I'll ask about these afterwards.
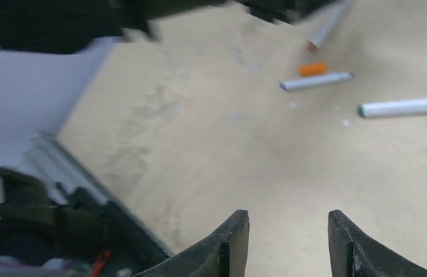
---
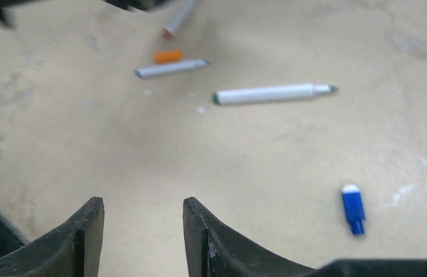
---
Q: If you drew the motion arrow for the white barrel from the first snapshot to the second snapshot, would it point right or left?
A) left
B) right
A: A
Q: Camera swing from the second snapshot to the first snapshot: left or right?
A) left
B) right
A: A
